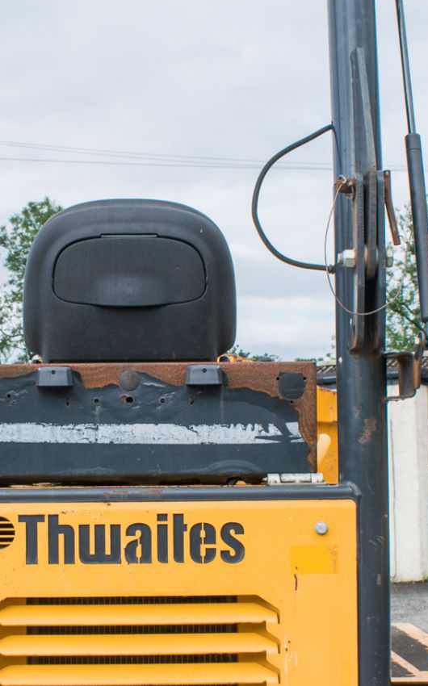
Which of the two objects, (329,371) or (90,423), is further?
(329,371)

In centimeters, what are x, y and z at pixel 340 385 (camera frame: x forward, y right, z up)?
(296, 29, -10)

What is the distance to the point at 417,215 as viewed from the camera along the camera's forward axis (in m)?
2.97

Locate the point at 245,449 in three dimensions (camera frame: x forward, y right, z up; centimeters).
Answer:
(324, 8, -27)

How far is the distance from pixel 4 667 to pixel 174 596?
0.43 m

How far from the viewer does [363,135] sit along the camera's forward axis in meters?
2.94

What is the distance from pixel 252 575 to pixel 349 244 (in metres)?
0.81

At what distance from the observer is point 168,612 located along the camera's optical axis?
2950mm

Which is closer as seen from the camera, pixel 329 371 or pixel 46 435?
pixel 46 435

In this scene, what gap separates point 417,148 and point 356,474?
2.51ft

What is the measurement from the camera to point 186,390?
3.23m

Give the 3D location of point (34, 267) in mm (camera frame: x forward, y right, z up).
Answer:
(3541, -506, 213)

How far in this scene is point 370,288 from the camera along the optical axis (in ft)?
9.28

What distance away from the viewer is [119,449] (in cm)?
321

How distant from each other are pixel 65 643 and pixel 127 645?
0.48 feet

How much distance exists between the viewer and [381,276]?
280cm

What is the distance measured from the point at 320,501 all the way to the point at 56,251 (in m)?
1.06

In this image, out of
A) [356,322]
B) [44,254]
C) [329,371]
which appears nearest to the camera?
[356,322]

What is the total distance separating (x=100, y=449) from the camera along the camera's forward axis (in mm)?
3210

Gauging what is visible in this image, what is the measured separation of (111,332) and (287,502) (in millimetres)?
768

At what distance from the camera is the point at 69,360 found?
11.3 ft

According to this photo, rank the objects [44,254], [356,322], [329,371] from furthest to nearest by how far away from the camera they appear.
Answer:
[329,371], [44,254], [356,322]

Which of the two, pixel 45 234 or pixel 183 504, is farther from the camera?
pixel 45 234
